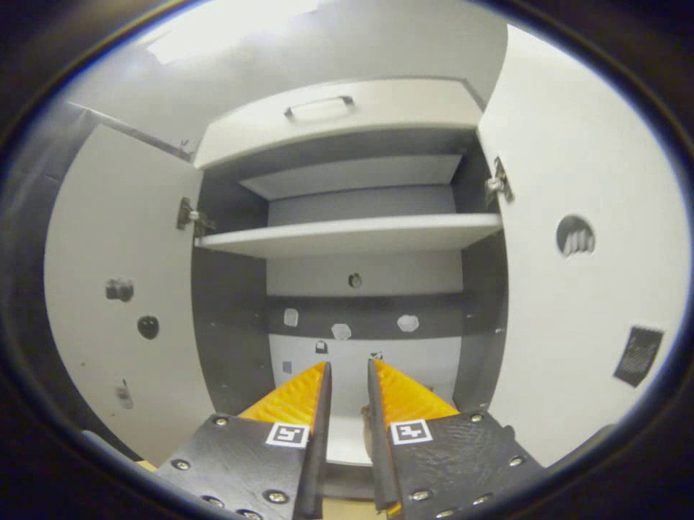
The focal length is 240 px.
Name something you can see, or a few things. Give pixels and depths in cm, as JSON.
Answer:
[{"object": "drawer handle", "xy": [319, 108], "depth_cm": 29.0}]

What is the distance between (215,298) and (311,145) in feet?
1.16

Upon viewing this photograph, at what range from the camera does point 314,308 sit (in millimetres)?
577

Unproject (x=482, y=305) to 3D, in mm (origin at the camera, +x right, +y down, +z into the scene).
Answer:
(245, 91, 363)

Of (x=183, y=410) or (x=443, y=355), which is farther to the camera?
(x=443, y=355)

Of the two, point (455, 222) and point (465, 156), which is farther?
point (465, 156)

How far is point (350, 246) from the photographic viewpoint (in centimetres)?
41.8

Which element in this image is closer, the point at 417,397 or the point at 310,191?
the point at 417,397

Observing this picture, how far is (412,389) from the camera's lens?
100mm

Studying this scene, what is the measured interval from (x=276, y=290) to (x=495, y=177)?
0.57m

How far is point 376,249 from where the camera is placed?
0.46 meters

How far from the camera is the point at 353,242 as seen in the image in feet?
1.20

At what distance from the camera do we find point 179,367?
25.2cm

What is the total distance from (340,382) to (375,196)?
1.812ft

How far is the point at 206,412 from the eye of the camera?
268 millimetres

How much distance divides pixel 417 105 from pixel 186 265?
1.467 feet

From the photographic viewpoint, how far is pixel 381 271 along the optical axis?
55.7cm

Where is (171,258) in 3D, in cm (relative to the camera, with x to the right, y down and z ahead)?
(-26.3, -0.5, 27.7)
